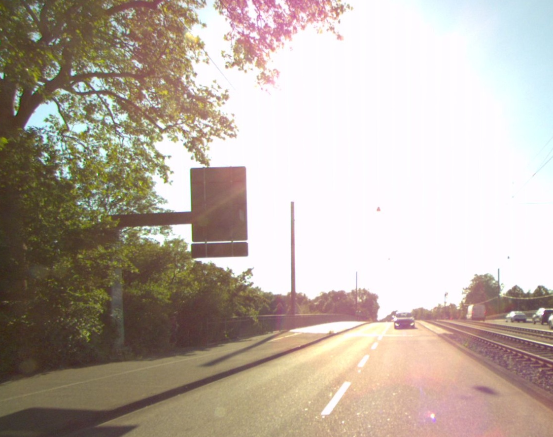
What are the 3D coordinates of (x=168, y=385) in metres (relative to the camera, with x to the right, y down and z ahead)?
(-2.25, 3.64, 10.18)

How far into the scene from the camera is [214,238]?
16294 millimetres

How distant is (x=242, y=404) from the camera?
842 cm

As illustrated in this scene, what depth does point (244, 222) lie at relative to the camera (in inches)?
636

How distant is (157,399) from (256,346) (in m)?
12.3

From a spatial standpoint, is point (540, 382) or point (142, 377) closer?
point (540, 382)

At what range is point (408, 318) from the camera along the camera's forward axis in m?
36.9

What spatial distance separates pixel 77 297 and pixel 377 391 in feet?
29.0

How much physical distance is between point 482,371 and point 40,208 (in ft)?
40.0

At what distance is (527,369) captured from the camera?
9366mm

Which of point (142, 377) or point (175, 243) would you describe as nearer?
point (142, 377)

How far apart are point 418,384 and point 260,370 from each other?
229 inches

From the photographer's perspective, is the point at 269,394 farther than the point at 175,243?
No

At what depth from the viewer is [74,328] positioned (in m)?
13.4

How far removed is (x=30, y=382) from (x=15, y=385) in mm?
405

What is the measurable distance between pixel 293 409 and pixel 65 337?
7.85m

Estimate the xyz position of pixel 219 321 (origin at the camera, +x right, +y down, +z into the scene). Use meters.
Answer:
(-2.76, 5.30, 24.04)

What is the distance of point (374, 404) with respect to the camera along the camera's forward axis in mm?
7351

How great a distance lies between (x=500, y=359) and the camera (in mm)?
11083

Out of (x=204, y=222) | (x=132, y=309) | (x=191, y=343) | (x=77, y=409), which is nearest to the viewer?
(x=77, y=409)

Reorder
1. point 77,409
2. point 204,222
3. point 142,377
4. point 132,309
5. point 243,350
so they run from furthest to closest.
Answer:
point 243,350 → point 132,309 → point 204,222 → point 142,377 → point 77,409

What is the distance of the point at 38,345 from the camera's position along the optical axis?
495 inches

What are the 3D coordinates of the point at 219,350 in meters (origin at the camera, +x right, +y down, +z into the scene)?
(-2.18, 5.35, 18.73)
